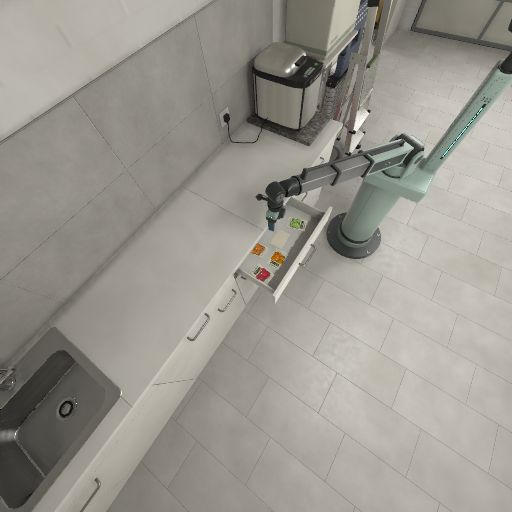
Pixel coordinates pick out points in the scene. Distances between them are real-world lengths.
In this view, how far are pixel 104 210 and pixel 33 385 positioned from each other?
79.8 cm

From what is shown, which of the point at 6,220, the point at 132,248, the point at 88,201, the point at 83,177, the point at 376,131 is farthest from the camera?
the point at 376,131

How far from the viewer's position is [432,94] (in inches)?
118.52

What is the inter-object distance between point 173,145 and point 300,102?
72.5 cm

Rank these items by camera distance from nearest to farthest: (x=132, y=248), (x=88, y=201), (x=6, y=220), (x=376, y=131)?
(x=6, y=220)
(x=88, y=201)
(x=132, y=248)
(x=376, y=131)

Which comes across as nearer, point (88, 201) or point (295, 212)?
point (88, 201)

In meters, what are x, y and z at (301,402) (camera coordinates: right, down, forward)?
(0.321, 1.034, 1.654)

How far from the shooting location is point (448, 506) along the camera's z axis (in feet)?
4.550

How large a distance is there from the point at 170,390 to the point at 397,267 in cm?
196.4

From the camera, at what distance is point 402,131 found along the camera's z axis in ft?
9.036

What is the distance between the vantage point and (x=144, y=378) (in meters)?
0.937

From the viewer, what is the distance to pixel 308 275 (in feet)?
6.746

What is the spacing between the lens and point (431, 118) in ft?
9.253

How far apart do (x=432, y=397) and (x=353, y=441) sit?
0.633 meters

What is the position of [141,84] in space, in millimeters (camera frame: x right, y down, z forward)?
(-438, -656, 897)

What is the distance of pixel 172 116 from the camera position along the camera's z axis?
1.079 meters

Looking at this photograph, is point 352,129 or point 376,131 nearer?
point 352,129

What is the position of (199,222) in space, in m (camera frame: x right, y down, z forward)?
(-0.300, -0.178, 1.246)

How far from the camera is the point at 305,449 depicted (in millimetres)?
1540

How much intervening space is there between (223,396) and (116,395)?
3.169 ft

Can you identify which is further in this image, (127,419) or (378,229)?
(378,229)

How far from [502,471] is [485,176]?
249.3 centimetres

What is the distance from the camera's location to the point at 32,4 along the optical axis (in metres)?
0.592
